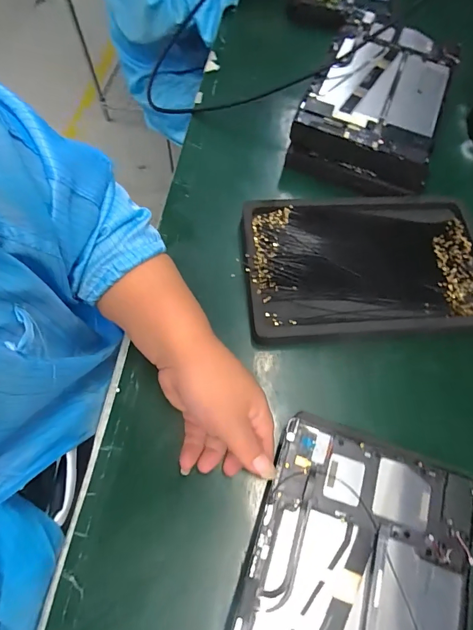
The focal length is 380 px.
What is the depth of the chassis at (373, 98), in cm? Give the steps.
Edges: (394, 26), (348, 186)
True size ≈ 20.0 cm
Apparent size = √((394 − 348)² + (186 − 26)²) = 166 px
Distance = focal length × true size / apparent size = 380 × 20.0 / 166 = 45.8 cm
